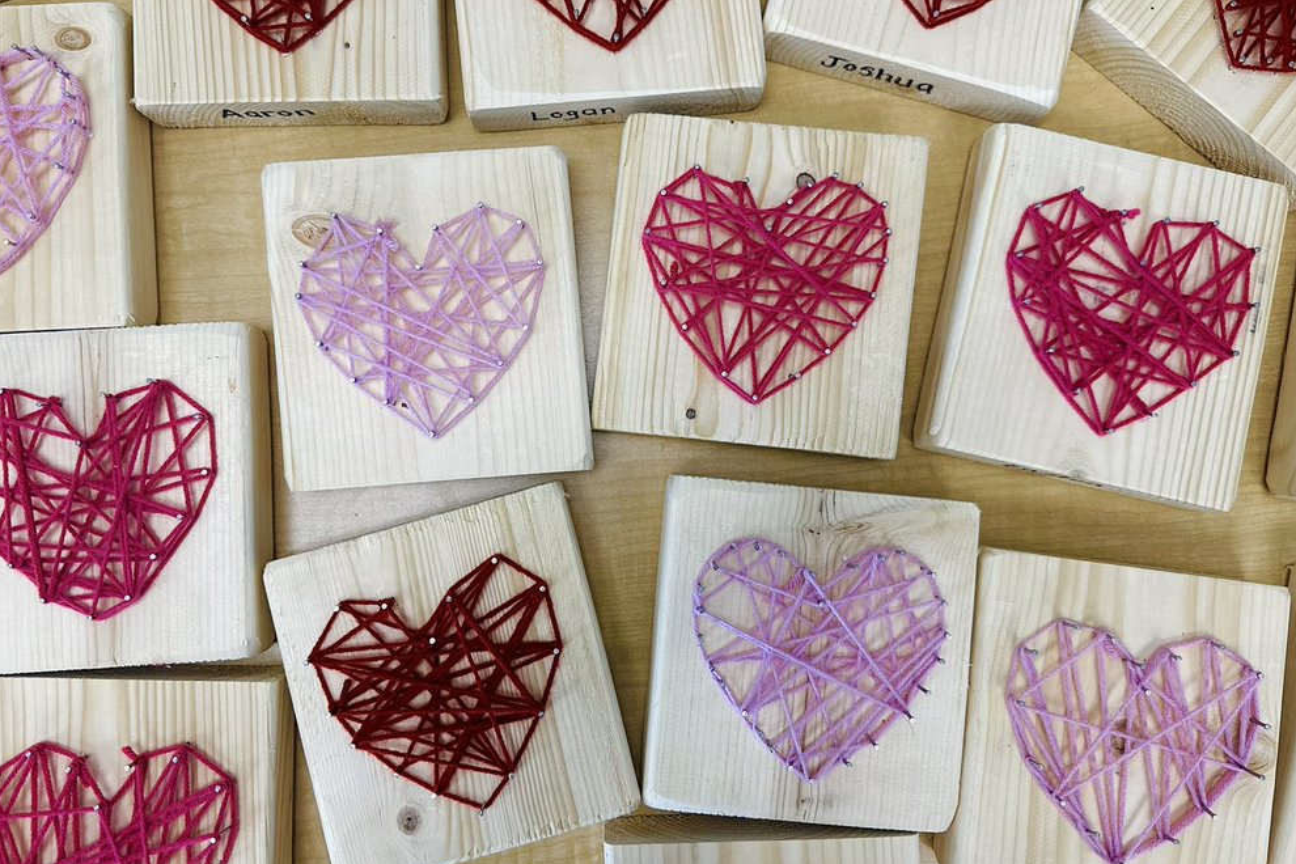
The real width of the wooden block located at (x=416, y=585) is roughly 14.0 centimetres.
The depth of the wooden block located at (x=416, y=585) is 53.9 centimetres.
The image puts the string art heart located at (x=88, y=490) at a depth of 54.3 centimetres.
